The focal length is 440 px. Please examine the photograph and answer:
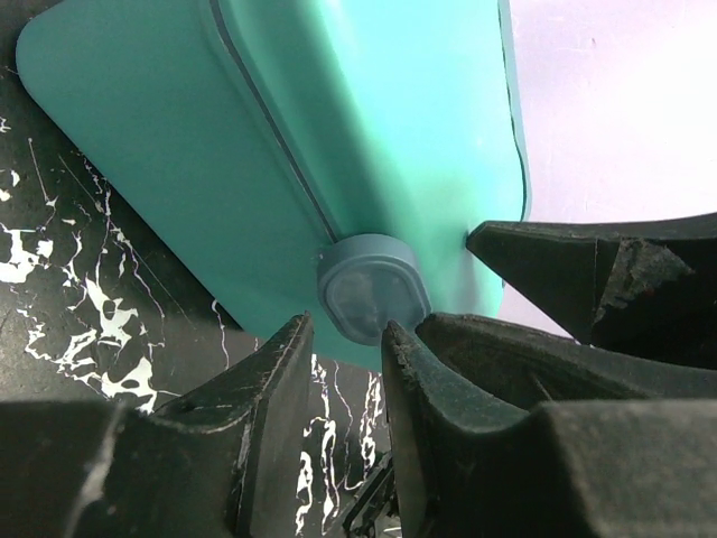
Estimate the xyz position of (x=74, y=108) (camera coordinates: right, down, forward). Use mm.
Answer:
(-104, -62, 163)

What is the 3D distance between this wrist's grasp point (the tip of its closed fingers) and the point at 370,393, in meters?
0.326

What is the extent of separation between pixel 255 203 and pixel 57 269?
0.345 feet

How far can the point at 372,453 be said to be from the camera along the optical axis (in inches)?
18.68

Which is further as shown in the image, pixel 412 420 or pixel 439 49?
pixel 439 49

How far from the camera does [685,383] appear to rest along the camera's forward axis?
0.103 meters

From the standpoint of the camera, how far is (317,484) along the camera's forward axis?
1.280 feet

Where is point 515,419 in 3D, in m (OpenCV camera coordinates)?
(0.025, 0.022, 0.066)

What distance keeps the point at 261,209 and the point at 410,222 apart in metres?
0.054

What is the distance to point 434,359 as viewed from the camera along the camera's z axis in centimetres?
10.3

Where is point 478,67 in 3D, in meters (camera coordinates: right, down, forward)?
(0.051, -0.082, 0.175)

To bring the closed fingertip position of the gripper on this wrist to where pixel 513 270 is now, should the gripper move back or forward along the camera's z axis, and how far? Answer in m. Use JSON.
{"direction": "forward", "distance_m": 0.032}

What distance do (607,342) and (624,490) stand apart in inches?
7.04

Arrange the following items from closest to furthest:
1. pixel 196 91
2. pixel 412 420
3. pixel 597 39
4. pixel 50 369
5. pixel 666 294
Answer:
pixel 412 420
pixel 196 91
pixel 666 294
pixel 50 369
pixel 597 39

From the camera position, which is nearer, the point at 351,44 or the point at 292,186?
the point at 351,44

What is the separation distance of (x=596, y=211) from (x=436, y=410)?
1.963 ft

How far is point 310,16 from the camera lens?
0.319 feet

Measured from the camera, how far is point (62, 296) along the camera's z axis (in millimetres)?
196

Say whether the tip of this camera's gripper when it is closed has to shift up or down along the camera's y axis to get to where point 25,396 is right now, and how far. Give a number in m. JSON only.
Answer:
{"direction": "down", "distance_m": 0.035}

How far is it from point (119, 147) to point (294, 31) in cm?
10.6

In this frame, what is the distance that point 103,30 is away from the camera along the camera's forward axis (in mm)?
128

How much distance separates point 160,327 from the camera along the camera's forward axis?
240 mm

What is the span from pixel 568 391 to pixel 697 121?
548 millimetres

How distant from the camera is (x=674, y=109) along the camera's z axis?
1.646 ft

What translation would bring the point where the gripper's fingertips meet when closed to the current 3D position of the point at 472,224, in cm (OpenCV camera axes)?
(5.3, -3.9, 3.7)

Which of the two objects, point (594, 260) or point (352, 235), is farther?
point (594, 260)

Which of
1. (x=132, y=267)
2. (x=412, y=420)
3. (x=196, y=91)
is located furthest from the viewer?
(x=132, y=267)
